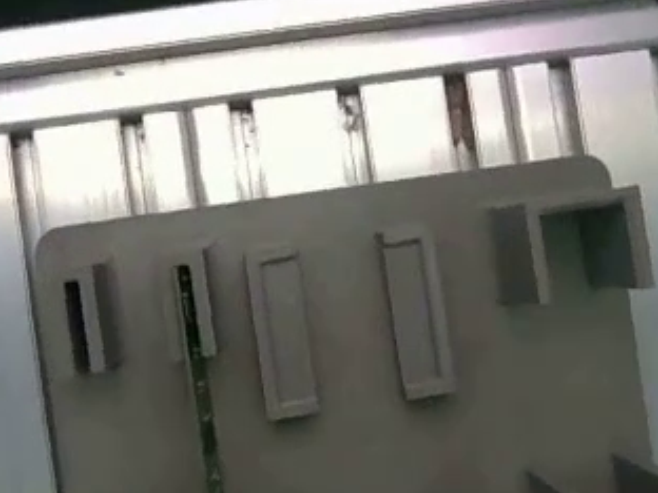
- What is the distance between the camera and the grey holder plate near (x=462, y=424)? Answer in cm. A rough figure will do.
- 30 cm
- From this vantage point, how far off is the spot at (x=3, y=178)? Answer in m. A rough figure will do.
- 0.29 m
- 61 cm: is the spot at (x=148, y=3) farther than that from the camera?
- yes
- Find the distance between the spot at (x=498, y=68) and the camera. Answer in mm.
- 312 mm
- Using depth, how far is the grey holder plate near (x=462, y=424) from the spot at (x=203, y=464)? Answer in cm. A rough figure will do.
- 9 cm
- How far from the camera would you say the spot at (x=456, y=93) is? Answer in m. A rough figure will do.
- 0.31 m
